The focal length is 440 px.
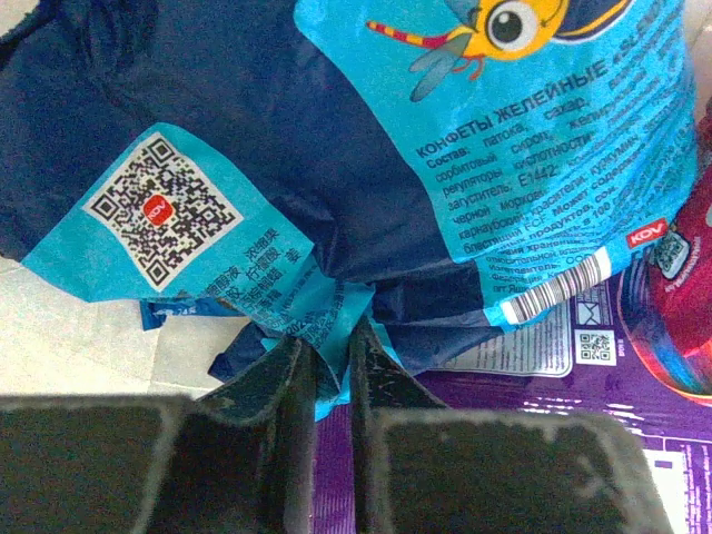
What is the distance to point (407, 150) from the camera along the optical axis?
111 mm

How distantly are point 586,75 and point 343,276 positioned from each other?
0.078 metres

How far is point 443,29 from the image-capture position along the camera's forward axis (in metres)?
0.092

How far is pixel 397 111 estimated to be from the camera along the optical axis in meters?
0.107

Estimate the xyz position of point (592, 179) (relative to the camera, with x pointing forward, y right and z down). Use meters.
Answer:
(0.109, 0.060, -0.023)

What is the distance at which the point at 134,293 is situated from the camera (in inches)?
5.50

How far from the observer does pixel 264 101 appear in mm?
116

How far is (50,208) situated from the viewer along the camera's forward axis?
0.140 metres

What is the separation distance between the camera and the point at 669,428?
0.148 m

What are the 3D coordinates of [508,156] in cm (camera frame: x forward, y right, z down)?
(10.5, 3.7, -2.8)

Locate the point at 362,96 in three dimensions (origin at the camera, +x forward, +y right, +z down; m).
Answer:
(0.107, 0.002, -0.043)

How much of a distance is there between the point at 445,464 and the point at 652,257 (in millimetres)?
143

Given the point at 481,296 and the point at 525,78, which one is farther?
the point at 481,296

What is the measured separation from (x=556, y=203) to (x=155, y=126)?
11.6 cm

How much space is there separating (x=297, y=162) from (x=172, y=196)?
4.0cm

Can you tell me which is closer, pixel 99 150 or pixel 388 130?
pixel 388 130

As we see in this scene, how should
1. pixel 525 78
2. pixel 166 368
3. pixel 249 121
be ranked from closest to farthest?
1. pixel 525 78
2. pixel 249 121
3. pixel 166 368

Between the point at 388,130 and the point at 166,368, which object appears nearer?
the point at 388,130

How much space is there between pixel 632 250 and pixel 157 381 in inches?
7.86

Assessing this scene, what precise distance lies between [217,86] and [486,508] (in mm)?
121

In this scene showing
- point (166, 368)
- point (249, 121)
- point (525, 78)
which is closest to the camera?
point (525, 78)

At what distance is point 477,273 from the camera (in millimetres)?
135

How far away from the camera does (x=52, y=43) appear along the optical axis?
0.439 feet
